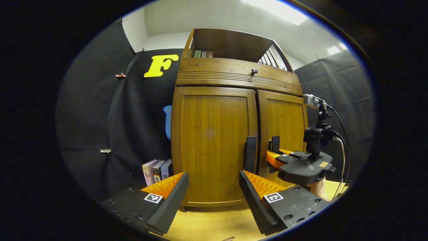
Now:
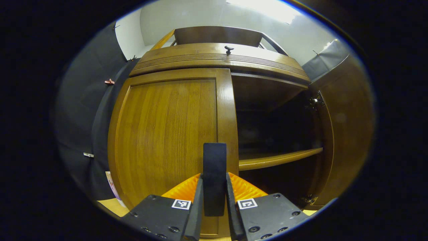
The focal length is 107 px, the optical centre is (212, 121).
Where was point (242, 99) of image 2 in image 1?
hidden
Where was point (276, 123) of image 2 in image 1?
hidden
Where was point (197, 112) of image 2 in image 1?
[238, 119]
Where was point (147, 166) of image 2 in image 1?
[209, 151]
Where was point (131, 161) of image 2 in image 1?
[196, 150]
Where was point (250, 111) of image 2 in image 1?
hidden
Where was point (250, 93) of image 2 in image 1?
hidden
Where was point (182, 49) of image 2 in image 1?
[218, 64]
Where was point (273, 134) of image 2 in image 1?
hidden
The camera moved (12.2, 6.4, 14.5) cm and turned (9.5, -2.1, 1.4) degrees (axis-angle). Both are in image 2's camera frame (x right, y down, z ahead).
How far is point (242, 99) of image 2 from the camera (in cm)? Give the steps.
Match in image 1: hidden, so can't triangulate
Depth by eye ≈ 37.5 cm
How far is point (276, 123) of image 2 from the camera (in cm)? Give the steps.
Match in image 1: hidden, so can't triangulate
Depth by eye ≈ 45.8 cm
